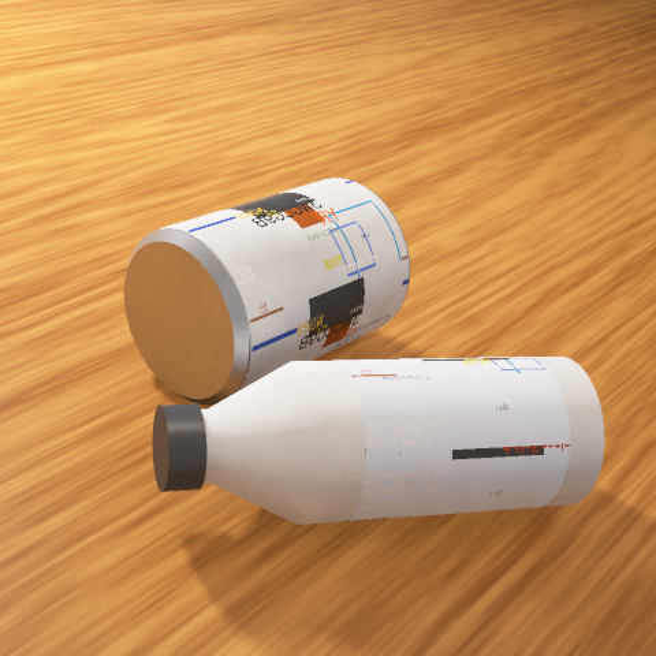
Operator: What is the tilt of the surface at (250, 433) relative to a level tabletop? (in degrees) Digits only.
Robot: 46
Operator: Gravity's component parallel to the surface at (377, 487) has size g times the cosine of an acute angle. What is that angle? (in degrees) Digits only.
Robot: 6
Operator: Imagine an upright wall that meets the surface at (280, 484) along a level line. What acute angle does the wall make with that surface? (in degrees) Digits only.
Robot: 3
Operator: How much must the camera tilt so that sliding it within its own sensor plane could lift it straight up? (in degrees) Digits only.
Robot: 32
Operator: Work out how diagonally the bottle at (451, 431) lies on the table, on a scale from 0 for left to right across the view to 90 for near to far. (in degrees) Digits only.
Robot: 17
